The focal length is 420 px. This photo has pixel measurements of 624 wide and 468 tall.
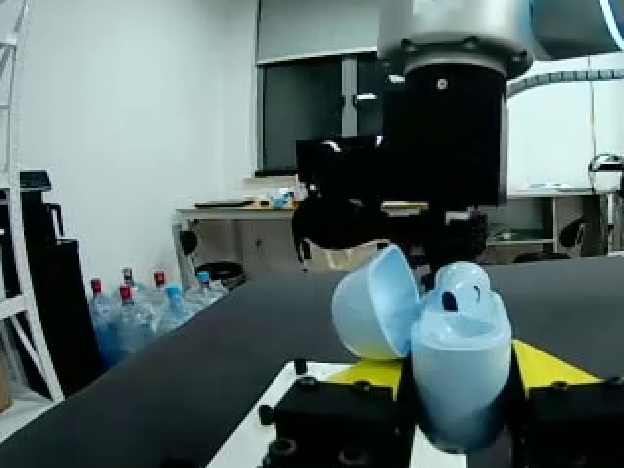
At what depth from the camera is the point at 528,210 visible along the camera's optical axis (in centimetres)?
225.6

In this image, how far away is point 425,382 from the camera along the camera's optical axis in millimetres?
96

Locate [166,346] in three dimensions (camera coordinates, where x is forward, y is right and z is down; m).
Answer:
(0.453, -0.176, 0.128)

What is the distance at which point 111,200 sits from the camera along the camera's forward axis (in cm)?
219.3

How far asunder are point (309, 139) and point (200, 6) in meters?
1.357

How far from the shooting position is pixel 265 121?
3.284 metres

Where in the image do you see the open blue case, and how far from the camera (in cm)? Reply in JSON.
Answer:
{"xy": [461, 342], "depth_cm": 9.1}

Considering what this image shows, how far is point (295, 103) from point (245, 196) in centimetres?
81.5

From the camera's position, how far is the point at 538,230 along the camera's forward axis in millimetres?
2229

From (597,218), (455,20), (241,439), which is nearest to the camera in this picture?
(455,20)

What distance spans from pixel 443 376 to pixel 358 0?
327.5cm

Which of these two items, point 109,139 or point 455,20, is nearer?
point 455,20

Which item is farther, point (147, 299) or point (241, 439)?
point (147, 299)

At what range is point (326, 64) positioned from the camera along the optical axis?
3068 mm

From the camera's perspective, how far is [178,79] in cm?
269.4

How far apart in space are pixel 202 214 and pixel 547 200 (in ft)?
7.012

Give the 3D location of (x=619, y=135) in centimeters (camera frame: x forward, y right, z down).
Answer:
(220.1, 205.2, -66.2)

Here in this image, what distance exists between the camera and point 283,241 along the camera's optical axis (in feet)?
9.670
